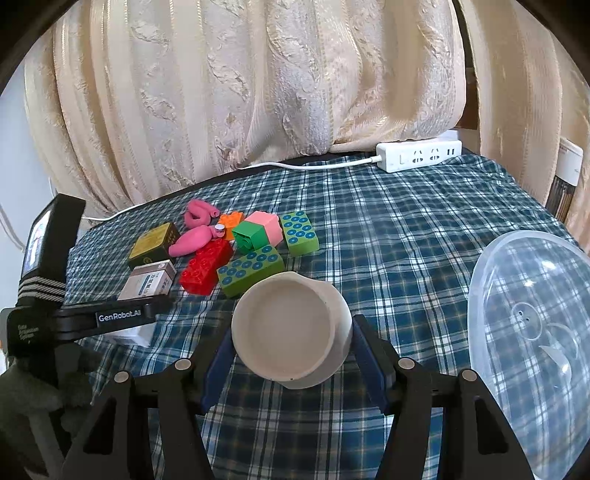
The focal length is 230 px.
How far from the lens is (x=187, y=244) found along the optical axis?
0.22 m

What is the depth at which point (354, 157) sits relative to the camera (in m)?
0.38

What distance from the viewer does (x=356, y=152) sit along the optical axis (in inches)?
15.37

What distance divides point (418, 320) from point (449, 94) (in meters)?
0.34

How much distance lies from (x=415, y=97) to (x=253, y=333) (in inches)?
14.45

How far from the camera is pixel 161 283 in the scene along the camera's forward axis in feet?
0.68

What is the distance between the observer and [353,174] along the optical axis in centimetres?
33.5

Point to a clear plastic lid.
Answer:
[534, 332]

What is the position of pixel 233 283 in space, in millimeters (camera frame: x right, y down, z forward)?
(-54, 21, 189)

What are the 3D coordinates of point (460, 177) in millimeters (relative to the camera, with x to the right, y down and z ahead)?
(259, -130, 273)

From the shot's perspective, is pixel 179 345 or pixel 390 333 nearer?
pixel 390 333

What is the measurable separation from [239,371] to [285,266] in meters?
0.10

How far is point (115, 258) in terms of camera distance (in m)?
0.32

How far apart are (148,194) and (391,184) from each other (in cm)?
58.1

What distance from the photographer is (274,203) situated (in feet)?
1.03

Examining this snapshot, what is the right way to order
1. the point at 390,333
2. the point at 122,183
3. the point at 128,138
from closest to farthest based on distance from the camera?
the point at 390,333, the point at 128,138, the point at 122,183

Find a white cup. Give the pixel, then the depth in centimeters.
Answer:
(291, 334), 10.2 centimeters

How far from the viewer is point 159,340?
172mm

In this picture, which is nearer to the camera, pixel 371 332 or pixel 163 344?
pixel 371 332
